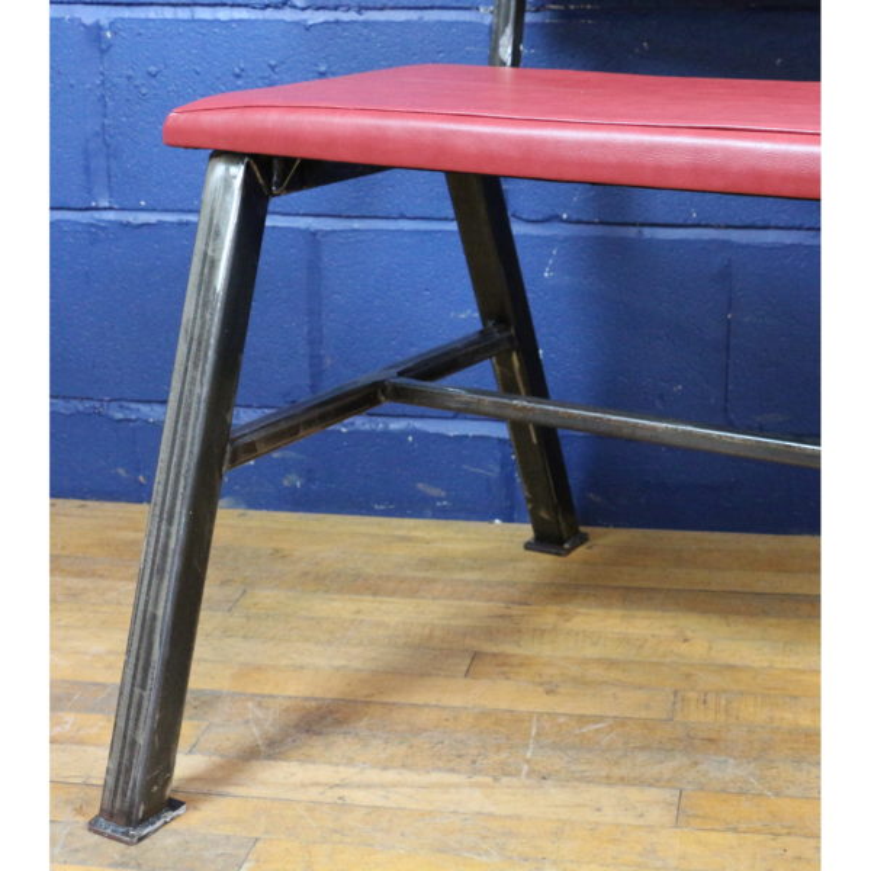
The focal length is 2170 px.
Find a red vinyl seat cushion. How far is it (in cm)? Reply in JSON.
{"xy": [530, 128], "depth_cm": 123.3}
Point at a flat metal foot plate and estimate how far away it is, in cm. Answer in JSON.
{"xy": [138, 829], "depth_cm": 136.1}
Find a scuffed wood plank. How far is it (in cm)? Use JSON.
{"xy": [401, 788], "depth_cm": 141.1}
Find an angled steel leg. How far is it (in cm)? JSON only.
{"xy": [182, 503], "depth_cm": 134.9}
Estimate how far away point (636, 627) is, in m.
1.673
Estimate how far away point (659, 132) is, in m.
1.212
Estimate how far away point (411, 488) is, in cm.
194.9
